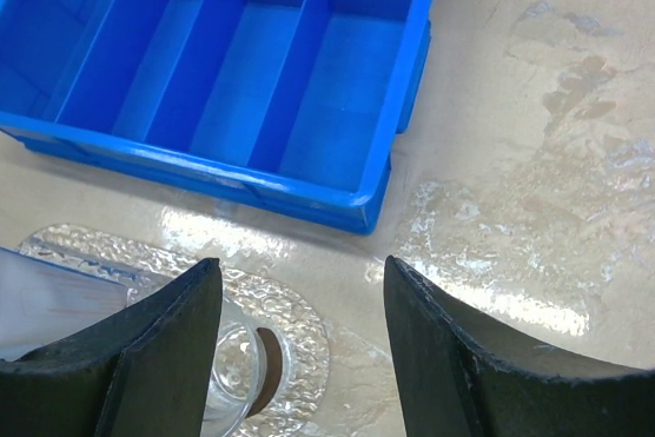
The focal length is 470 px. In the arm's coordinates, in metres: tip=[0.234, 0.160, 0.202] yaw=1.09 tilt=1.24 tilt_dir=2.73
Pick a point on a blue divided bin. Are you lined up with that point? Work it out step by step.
Blue divided bin: at (231, 63)
Going straight down, the gripper lands at: (364, 331)
Error right in the image: about -0.103 m
Error up in the image: about 0.229 m
Image right, in the arm's axes = (cos(yaw), sin(yaw)) = (cos(1.09), sin(1.09)) = (0.462, 0.887)
Image up, in the arm's axes = (-sin(yaw), cos(yaw)) = (-0.887, 0.462)
Move = error right * image right + error up * image up = -0.103 * (0.462, 0.887) + 0.229 * (-0.887, 0.462) = (-0.251, 0.014) m
New position = tip + move = (0.234, 0.160) + (-0.251, 0.014) = (-0.017, 0.174) m
Distance to move = sqrt((-0.251)^2 + 0.014^2) = 0.251 m
Lined up (within 0.02 m)? 0.251 >= 0.02, so no
